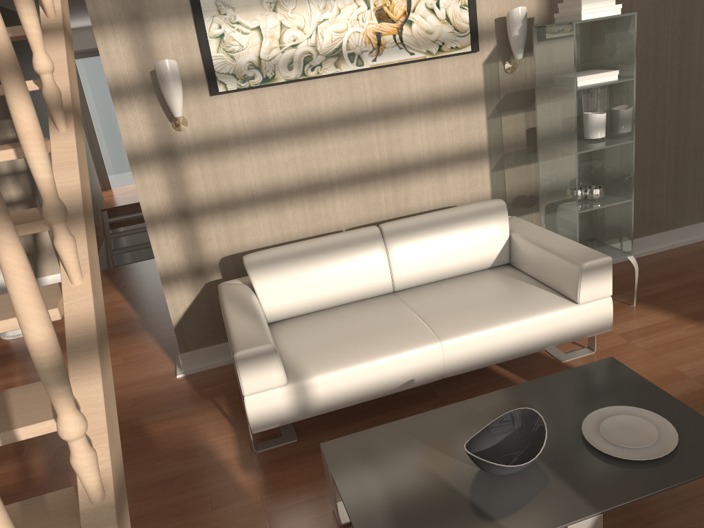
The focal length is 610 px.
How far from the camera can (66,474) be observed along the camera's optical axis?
2.80 meters

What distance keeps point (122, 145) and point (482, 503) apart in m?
9.08

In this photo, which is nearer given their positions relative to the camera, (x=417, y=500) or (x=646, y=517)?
(x=417, y=500)

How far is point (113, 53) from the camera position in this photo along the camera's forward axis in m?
2.98

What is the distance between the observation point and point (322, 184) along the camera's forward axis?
11.4 feet

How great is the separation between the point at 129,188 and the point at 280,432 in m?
7.63

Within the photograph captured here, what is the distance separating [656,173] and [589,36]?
4.01ft

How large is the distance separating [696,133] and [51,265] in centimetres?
517

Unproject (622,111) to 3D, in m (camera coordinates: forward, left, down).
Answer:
(3.25, -1.44, -0.82)

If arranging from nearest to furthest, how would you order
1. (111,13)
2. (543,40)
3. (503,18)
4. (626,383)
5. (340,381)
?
(626,383) < (340,381) < (111,13) < (543,40) < (503,18)

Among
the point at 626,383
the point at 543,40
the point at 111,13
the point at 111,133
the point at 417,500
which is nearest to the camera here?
the point at 417,500

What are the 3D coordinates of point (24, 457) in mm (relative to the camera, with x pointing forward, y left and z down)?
(2981, 1602, 946)

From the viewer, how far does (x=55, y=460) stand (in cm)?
292

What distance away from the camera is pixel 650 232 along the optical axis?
4.22 m

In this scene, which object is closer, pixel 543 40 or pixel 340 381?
pixel 340 381

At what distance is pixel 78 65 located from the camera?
910 cm

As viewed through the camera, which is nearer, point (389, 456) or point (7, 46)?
point (7, 46)

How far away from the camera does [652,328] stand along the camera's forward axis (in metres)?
3.27

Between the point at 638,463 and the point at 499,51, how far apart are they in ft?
8.07

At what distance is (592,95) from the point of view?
326 cm

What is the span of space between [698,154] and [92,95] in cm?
832

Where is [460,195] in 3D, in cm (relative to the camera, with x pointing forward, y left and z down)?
(373, -66, -42)

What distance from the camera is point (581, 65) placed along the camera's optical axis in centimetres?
339
